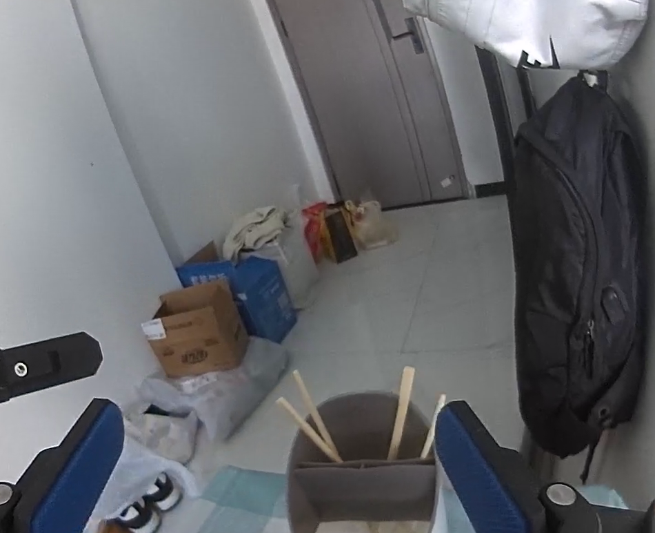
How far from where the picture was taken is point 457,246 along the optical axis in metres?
1.901

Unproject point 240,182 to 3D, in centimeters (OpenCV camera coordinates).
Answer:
(-39.9, -39.4, 193.4)

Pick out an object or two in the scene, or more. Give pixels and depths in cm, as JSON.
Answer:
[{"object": "holder", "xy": [370, 504], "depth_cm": 28.4}]

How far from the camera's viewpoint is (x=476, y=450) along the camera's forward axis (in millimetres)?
89

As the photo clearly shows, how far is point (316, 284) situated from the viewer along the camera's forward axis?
1.873 meters

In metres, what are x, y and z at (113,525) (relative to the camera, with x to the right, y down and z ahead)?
(-0.498, 0.619, 0.784)

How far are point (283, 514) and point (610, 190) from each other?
0.476 metres

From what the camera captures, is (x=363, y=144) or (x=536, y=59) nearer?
(x=536, y=59)

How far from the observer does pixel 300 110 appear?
2.499 meters

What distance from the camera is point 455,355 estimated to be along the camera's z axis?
3.987ft

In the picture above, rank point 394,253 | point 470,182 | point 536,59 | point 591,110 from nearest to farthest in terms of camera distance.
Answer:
point 536,59
point 591,110
point 394,253
point 470,182

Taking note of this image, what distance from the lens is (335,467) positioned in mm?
280

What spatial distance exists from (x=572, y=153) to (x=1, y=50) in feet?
4.479

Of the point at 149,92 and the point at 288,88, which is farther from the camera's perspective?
the point at 288,88

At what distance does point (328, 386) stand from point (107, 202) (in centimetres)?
90.3

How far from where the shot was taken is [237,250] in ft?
5.168

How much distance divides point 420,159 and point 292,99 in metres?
0.856

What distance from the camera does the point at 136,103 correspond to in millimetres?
1369
